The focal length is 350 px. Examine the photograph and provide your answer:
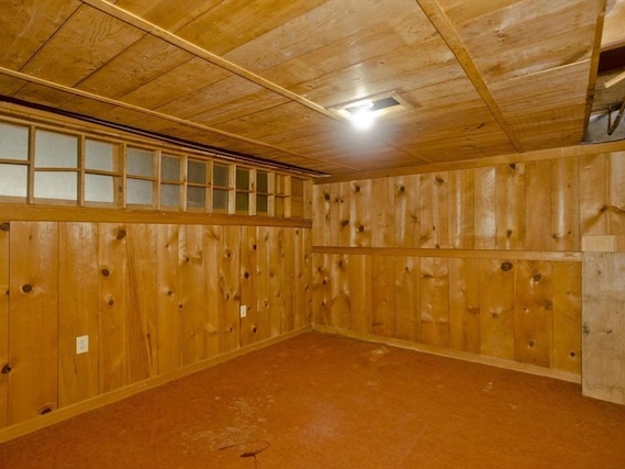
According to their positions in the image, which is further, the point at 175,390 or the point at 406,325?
the point at 406,325

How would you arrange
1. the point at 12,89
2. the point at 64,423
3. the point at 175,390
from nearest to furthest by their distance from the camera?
the point at 12,89 → the point at 64,423 → the point at 175,390

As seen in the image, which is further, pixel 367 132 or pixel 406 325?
pixel 406 325

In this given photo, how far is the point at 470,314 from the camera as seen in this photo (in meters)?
3.24

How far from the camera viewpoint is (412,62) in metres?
1.46

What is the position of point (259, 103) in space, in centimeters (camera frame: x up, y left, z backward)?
(71, 28, -192)

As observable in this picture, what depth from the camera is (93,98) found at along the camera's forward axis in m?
1.90

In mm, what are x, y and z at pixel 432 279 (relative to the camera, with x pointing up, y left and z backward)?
(-442, -1175, -3447)

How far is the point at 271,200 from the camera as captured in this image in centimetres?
381

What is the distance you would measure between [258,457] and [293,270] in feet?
7.57

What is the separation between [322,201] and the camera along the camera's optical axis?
4225 millimetres

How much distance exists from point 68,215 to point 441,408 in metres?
2.73

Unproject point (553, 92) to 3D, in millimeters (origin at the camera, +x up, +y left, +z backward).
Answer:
(705, -1197, -1739)

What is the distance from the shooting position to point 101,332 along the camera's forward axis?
2.44m

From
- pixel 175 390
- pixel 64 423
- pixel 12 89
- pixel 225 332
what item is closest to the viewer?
pixel 12 89

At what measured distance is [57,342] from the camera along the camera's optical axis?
7.35 feet

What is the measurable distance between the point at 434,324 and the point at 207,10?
3180 mm

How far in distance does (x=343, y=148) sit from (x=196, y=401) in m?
2.18

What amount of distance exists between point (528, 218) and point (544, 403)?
1448mm

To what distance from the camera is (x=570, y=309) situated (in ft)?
9.16

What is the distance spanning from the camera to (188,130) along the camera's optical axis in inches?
96.7

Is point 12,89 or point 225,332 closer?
point 12,89

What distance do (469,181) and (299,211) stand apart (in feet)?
6.13
